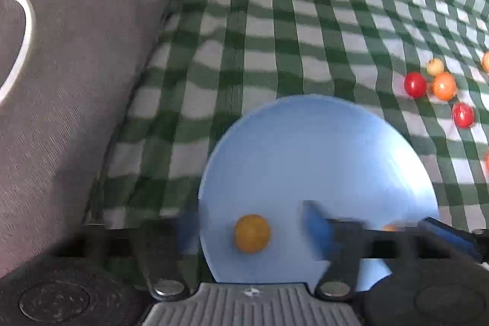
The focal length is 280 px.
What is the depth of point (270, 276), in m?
0.173
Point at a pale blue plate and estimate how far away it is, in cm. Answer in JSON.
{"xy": [319, 150], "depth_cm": 22.6}
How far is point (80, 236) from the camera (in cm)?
7.9
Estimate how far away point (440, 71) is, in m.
0.301
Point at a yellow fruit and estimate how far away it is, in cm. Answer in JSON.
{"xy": [252, 233], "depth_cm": 17.1}
